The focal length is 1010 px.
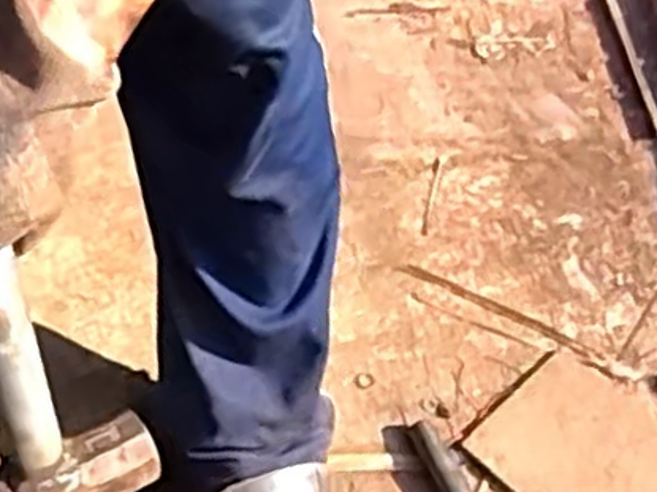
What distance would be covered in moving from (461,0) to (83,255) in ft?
1.98

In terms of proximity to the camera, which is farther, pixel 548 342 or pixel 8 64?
pixel 548 342

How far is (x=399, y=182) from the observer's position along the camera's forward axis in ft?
3.54

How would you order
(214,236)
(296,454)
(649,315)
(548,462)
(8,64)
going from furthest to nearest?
(649,315), (548,462), (296,454), (214,236), (8,64)

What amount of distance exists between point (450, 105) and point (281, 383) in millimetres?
558

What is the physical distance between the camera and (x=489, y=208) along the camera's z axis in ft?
3.46

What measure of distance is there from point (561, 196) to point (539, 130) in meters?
0.10

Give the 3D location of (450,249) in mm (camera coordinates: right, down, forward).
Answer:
(122, 4, 1020)

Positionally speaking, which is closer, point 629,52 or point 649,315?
point 649,315

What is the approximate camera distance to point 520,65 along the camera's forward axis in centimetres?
121.8

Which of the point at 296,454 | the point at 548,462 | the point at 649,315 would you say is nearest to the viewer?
the point at 296,454

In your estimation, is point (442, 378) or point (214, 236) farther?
point (442, 378)

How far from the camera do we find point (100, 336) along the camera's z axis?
3.064 feet

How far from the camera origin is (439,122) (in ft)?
3.76

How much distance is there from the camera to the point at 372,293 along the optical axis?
3.194 feet

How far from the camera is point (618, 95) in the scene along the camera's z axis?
1.18 metres

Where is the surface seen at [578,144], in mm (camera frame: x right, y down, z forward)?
(272, -109, 1117)

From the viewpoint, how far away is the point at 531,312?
38.41 inches

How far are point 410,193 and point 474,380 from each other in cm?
22.7

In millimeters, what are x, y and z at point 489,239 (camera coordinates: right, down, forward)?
(163, -6, 1028)

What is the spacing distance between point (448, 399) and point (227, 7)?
509mm

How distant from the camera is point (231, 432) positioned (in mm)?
697

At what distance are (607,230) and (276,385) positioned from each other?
0.49 meters
